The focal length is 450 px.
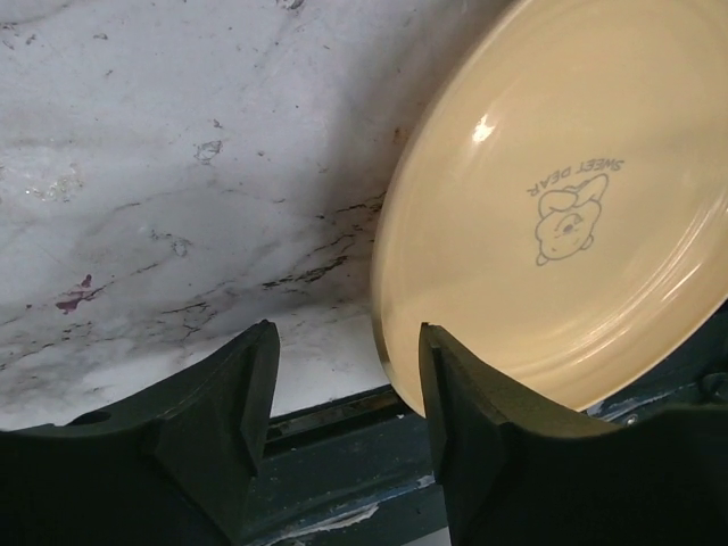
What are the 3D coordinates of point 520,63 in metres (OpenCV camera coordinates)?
(0.050, -0.070, 0.144)

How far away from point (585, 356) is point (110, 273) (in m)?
0.21

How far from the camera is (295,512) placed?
0.754 ft

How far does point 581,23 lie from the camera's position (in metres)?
0.14

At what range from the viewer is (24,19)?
0.10 m

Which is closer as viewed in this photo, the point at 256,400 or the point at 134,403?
the point at 134,403

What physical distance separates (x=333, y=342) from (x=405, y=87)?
0.321 feet

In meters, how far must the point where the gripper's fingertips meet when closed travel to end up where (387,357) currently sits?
0.02

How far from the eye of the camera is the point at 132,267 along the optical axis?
13.3cm

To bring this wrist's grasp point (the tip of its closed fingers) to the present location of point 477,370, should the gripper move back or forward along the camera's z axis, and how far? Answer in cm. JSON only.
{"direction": "back", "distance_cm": 5.0}

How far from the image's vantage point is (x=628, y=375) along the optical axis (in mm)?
224

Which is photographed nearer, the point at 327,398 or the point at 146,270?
the point at 146,270

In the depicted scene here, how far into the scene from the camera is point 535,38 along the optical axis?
141 mm

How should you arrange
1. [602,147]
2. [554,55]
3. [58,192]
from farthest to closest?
1. [602,147]
2. [554,55]
3. [58,192]

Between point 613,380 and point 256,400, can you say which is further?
point 613,380

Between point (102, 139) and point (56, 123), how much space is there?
1.0 centimetres

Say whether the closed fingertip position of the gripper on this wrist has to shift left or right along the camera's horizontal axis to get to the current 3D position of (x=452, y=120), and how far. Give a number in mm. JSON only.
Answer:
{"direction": "right", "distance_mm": 34}

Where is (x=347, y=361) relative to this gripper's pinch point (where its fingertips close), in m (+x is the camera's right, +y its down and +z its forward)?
(-0.002, 0.016, 0.038)

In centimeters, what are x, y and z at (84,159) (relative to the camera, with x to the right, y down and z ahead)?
(-7.3, -3.1, 11.4)

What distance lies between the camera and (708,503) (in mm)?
30

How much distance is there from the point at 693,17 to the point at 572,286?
11.2 centimetres

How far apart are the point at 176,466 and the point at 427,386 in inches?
3.08

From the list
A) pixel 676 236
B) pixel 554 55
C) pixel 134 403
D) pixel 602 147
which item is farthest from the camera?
pixel 676 236

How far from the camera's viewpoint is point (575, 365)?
225mm

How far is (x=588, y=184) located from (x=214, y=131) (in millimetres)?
146

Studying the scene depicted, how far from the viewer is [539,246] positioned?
191 millimetres

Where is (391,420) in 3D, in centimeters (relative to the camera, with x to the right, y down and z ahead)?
(1.2, 7.1, 22.3)
